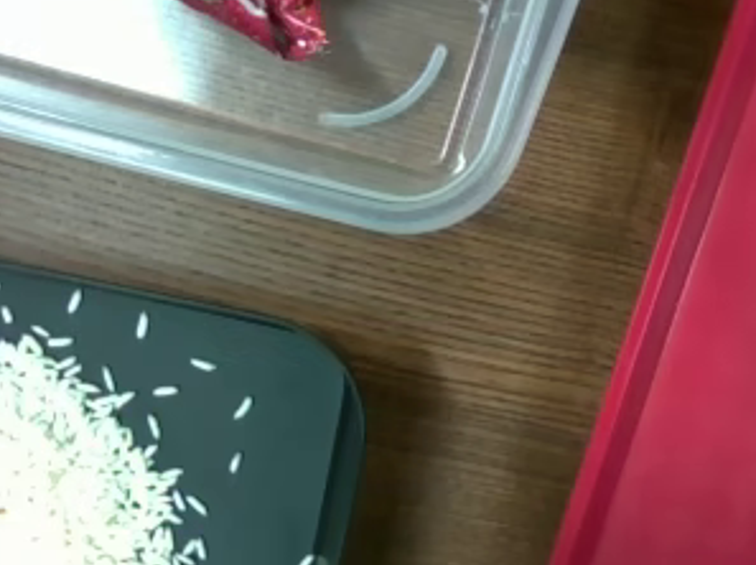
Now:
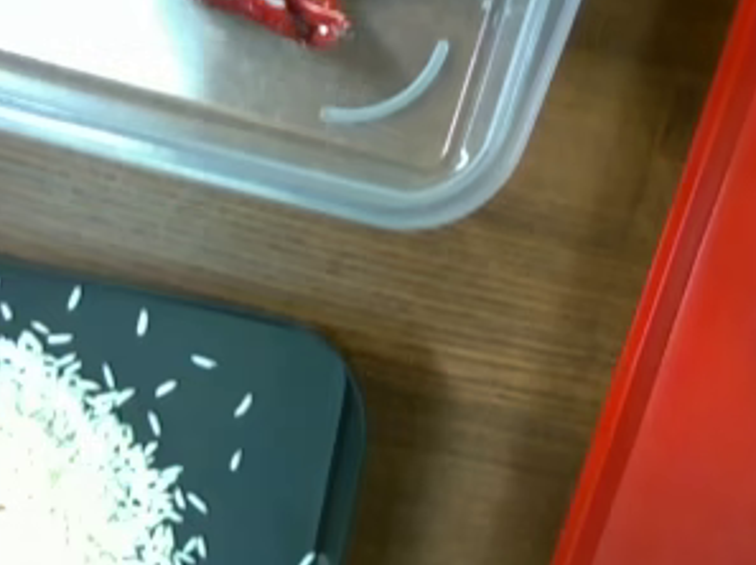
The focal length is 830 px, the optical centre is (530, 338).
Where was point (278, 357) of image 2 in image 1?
[278, 360]
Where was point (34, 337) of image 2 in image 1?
[34, 340]
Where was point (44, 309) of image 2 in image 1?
[44, 312]
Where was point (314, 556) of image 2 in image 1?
[312, 558]
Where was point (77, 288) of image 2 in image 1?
[77, 292]
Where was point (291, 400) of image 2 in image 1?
[290, 403]
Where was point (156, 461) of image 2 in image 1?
[156, 464]
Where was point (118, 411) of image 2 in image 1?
[117, 414]
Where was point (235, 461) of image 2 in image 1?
[234, 464]
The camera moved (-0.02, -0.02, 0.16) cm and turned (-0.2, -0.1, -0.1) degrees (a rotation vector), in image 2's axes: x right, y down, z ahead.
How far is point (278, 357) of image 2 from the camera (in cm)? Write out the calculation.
In image 1: (278, 360)
Lens distortion: small
With the camera's turn undone = (278, 360) rotated by (0.2, 0.1, 0.1) degrees = (280, 357)
Shift in x = 280 - 278 = 2 px, too small to triangulate
Depth ≈ 22.6 cm
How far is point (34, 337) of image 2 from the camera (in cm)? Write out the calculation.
In image 1: (34, 340)
Lens distortion: small
With the camera's turn undone = (34, 340) rotated by (0.2, 0.1, 0.1) degrees = (36, 336)
Shift in x = 36 - 34 = 2 px, too small to triangulate
Depth ≈ 21.8 cm
